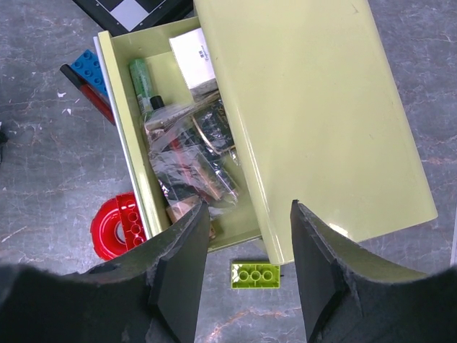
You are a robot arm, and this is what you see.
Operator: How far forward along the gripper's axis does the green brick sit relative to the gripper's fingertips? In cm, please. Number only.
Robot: 7.9
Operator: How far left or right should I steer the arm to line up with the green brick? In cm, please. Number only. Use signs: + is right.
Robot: 0.2
